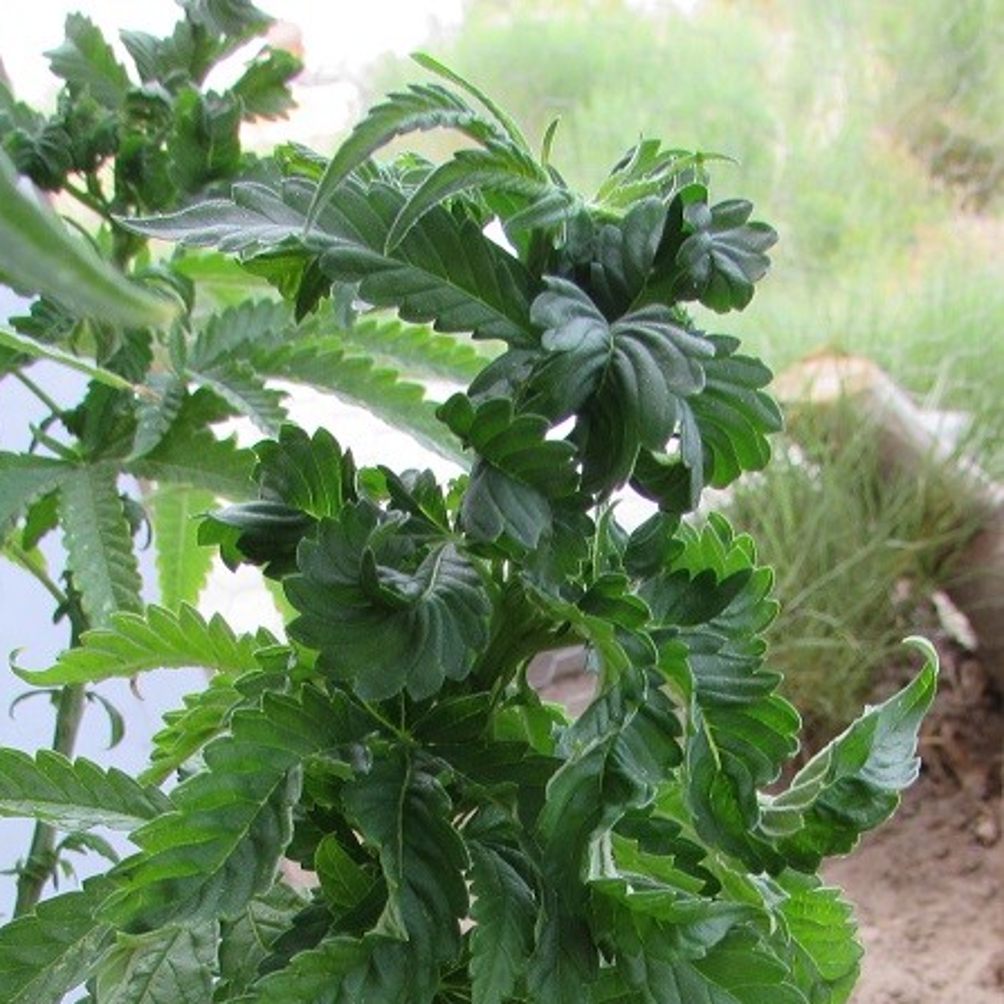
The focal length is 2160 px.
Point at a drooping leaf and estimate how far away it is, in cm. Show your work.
Pixel: (358, 252)
Edge pixels: (138, 221), (528, 297)
Apparent size = sqrt((528 - 138)^2 + (297 - 221)^2) = 397 px
Real size ≈ 12.0 cm
Depth = focal length * real size / apparent size = 2160 * 12.0 / 397 = 65.3 cm
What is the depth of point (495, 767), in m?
0.70
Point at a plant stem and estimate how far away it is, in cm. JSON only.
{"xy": [25, 904], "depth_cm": 91.9}
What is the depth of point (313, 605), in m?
0.65
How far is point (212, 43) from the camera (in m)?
0.87
